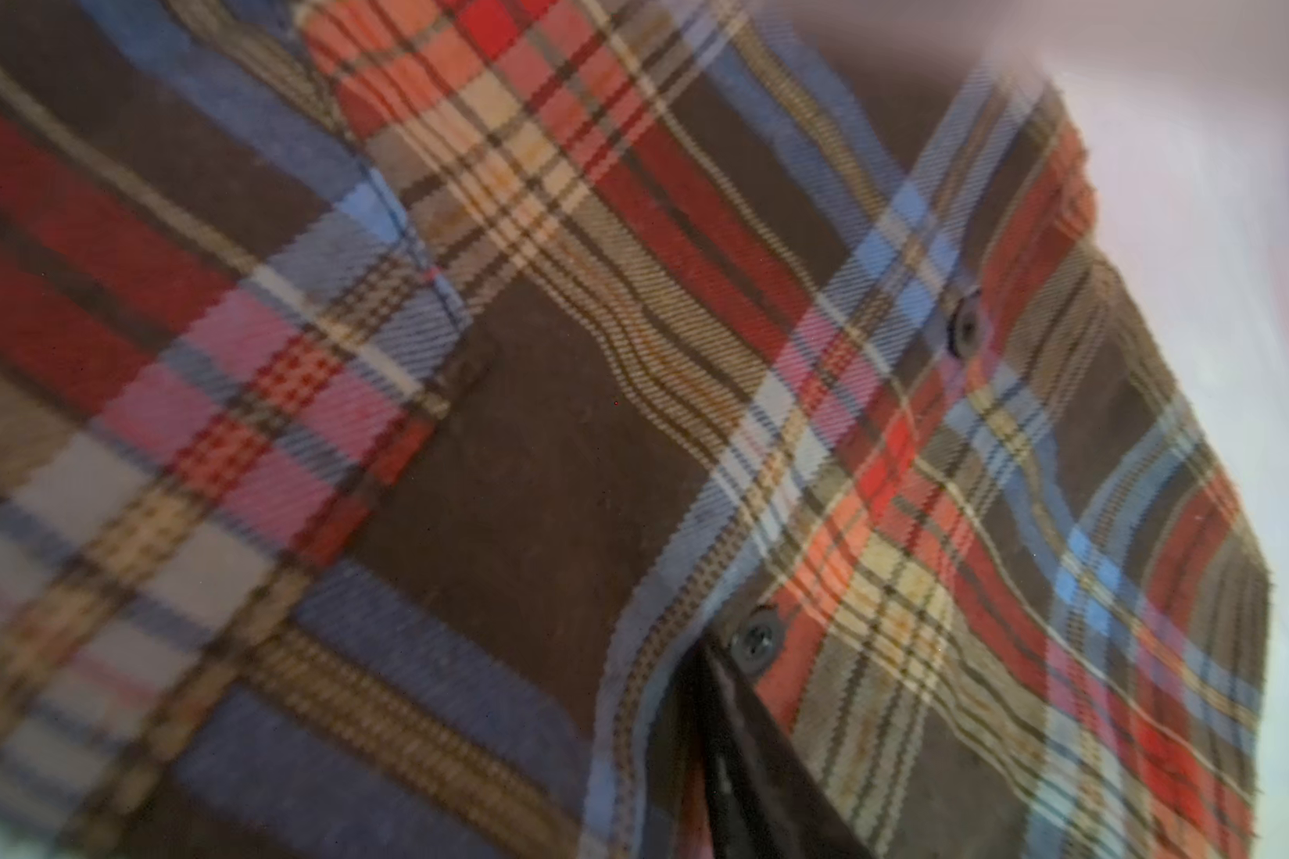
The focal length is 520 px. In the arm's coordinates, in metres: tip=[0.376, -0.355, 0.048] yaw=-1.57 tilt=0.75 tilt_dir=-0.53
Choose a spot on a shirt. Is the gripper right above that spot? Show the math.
Shirt: at (454, 316)
Spot straight below the gripper: (596, 678)
Error right in the image ≈ -0.030 m
Error up in the image ≈ 0.055 m
Image right, in the arm's axes = (cos(yaw), sin(yaw)) = (cos(-1.57), sin(-1.57)) = (0.001, -1.000)
Image up, in the arm's axes = (-sin(yaw), cos(yaw)) = (1.000, 0.001)
Move = error right × image right + error up × image up = -0.030 × (0.001, -1.000) + 0.055 × (1.000, 0.001) = (0.055, 0.030) m
Goal = tip + move = (0.376, -0.355) + (0.055, 0.030) = (0.431, -0.325) m
Distance to move = √(0.055² + 0.030²) = 0.063 m
Lined up (within 0.02 m)? 0.063 ≥ 0.02, so no
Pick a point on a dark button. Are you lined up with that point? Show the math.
Dark button: at (964, 336)
Spot straight below the gripper: (596, 678)
Error right in the image ≈ 0.091 m
Error up in the image ≈ 0.065 m
Image right, in the arm's axes = (cos(yaw), sin(yaw)) = (cos(-1.57), sin(-1.57)) = (0.001, -1.000)
Image up, in the arm's axes = (-sin(yaw), cos(yaw)) = (1.000, 0.001)
Move = error right × image right + error up × image up = 0.091 × (0.001, -1.000) + 0.065 × (1.000, 0.001) = (0.065, -0.091) m
Goal = tip + move = (0.376, -0.355) + (0.065, -0.091) = (0.441, -0.446) m
Distance to move = √(0.065² + (-0.091)²) = 0.112 m
Lined up (within 0.02 m)? 0.112 ≥ 0.02, so no
